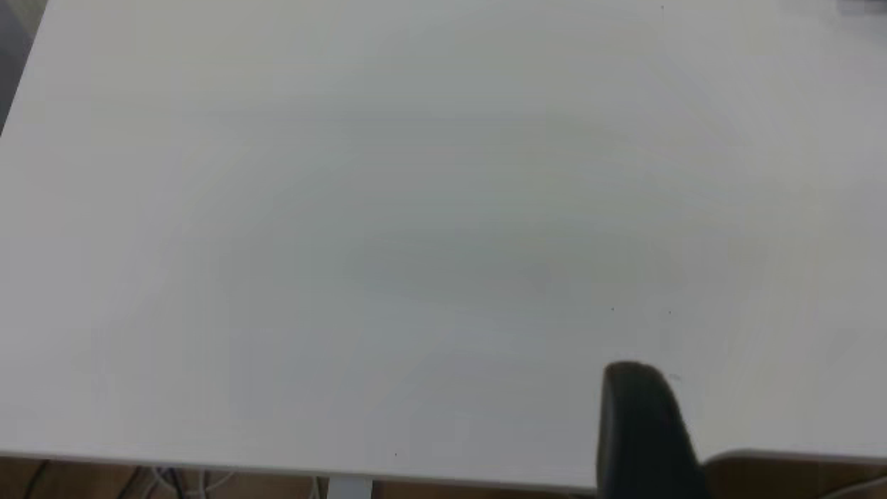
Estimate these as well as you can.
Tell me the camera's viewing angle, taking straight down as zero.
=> 25 deg
